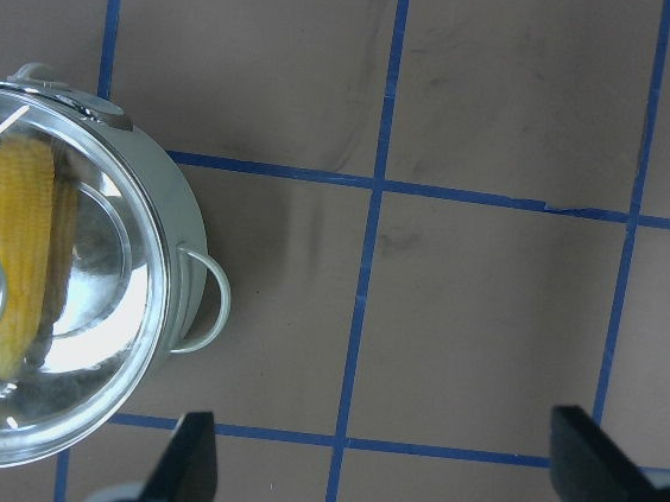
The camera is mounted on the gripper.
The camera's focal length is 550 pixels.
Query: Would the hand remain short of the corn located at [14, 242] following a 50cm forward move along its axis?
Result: No.
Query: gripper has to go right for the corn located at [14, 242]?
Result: No.
